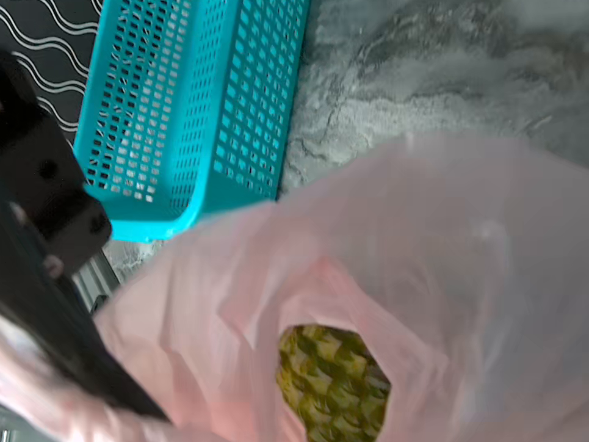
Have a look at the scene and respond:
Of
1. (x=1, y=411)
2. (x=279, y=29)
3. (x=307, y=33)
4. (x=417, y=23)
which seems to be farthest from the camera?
(x=307, y=33)

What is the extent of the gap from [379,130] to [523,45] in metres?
0.098

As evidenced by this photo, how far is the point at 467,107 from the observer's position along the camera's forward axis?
279 millimetres

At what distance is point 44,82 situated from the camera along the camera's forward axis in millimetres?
596

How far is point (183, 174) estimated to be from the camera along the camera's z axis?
490 millimetres

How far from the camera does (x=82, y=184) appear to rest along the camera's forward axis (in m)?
0.112

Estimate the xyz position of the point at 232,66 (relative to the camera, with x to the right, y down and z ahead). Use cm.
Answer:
(-4.4, -9.7, 28.9)

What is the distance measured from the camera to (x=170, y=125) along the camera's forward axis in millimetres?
513

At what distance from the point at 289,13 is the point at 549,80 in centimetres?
21.1

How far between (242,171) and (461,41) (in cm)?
17.3

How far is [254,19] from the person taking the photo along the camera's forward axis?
12.77 inches

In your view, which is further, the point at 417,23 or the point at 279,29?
the point at 279,29

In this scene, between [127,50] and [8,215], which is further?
[127,50]

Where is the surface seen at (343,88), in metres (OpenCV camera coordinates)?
(0.039, -0.101, 0.354)

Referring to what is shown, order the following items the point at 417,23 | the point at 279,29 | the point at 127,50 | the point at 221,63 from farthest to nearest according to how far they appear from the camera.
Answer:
the point at 127,50 > the point at 279,29 > the point at 417,23 > the point at 221,63

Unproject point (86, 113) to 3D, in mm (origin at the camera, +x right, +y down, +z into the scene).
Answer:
(-235, -110, 461)

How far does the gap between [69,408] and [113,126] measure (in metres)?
0.463

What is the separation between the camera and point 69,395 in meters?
0.072

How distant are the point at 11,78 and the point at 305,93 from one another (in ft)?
0.981

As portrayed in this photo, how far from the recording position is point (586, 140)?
23.2cm

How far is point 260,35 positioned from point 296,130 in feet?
0.258

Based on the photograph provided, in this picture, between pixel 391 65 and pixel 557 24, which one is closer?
pixel 557 24

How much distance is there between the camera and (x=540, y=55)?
25.9cm
